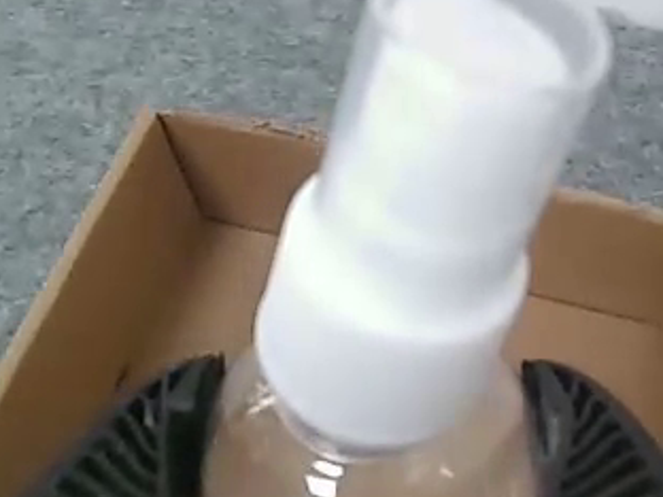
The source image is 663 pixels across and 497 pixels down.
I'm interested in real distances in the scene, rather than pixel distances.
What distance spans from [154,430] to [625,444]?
5.2cm

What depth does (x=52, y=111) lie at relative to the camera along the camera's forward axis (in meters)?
0.342

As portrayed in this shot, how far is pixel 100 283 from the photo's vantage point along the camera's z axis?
0.270 metres

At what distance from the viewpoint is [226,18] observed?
1.206 ft

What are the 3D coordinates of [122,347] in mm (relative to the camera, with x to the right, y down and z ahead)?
(-60, 28, 285)

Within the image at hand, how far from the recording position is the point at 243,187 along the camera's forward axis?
30.1 centimetres

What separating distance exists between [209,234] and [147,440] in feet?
0.691

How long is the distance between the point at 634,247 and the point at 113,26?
21.3 centimetres

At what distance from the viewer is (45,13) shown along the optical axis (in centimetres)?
37.2

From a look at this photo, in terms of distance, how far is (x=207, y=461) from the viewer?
116 mm

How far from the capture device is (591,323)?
28.6cm

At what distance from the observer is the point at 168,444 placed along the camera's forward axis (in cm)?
11.2

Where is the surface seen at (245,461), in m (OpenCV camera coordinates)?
(-0.010, 0.024, 0.111)

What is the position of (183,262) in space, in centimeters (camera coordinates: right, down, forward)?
(-4.7, 0.4, 31.1)

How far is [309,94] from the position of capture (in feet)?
1.118

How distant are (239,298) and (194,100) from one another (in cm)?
8.0
